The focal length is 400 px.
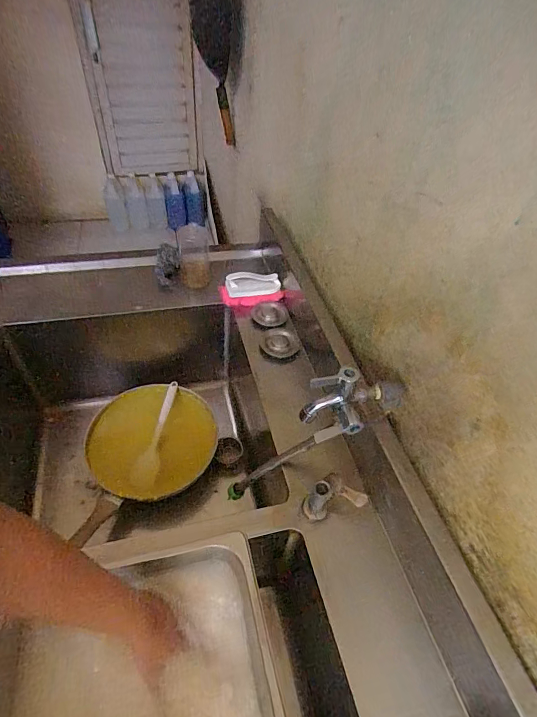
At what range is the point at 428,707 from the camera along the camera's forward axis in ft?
1.675

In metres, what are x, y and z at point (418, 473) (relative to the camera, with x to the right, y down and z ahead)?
(0.223, 0.170, 0.587)

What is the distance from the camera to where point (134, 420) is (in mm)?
1017

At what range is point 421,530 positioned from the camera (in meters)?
0.590

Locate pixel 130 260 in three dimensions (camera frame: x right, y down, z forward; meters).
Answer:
(-0.352, -0.250, 1.013)

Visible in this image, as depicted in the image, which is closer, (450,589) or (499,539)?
(499,539)

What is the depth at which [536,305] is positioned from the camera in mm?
367

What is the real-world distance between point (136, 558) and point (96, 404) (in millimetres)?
617

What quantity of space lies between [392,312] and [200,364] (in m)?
0.670

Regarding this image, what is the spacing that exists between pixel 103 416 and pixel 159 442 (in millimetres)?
182

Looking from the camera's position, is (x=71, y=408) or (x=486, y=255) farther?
(x=71, y=408)

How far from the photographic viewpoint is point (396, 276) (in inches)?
23.35

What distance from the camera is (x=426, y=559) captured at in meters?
0.582

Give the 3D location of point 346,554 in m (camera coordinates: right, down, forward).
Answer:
(0.123, 0.311, 0.627)

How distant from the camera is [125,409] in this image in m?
1.028

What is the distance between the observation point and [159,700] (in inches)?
19.81

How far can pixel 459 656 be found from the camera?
0.522m

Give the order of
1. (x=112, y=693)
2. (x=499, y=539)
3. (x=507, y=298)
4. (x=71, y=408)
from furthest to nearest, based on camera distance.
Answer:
(x=71, y=408) > (x=112, y=693) > (x=499, y=539) > (x=507, y=298)

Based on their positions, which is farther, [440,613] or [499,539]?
[440,613]

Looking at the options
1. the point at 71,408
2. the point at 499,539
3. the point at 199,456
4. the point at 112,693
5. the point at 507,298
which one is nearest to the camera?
the point at 507,298

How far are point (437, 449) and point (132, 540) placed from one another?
1.475ft

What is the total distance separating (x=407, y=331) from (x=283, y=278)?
44.7 cm

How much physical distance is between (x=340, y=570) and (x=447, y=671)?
6.99 inches
